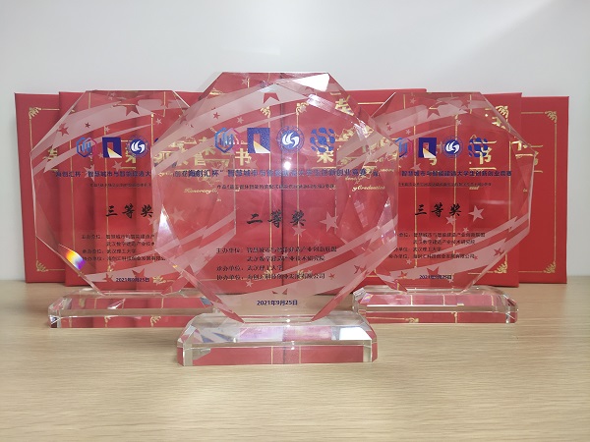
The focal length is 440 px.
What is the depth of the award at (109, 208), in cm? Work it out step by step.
Opposite edges: (120, 91), (120, 327)
Physical span ≈ 22.8 cm
Span in the image = 327 − 91 = 236 px
Depth = focal length × physical span / span in the image = 440 × 22.8 / 236 = 42.5 cm
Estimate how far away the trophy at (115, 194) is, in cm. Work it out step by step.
Opposite edges: (121, 91), (121, 328)
Physical span ≈ 22.9 cm
Span in the image = 328 − 91 = 237 px
Depth = focal length × physical span / span in the image = 440 × 22.9 / 237 = 42.5 cm
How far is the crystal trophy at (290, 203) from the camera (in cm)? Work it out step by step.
Opposite edges: (274, 73), (274, 364)
Physical span ≈ 23.0 cm
Span in the image = 364 − 73 = 291 px
Depth = focal length × physical span / span in the image = 440 × 23.0 / 291 = 34.8 cm
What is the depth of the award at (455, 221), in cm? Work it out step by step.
Opposite edges: (443, 92), (443, 322)
Physical span ≈ 22.8 cm
Span in the image = 322 − 92 = 230 px
Depth = focal length × physical span / span in the image = 440 × 22.8 / 230 = 43.6 cm
